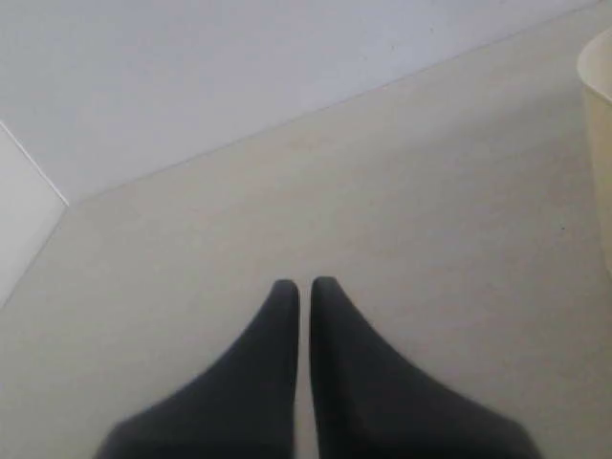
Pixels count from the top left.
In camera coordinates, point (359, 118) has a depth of 62.7 cm.
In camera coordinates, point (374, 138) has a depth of 56.4 cm.
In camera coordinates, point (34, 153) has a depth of 71.6 cm.
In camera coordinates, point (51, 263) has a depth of 63.2 cm.
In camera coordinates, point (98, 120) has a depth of 68.9 cm.
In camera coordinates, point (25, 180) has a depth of 69.8 cm.
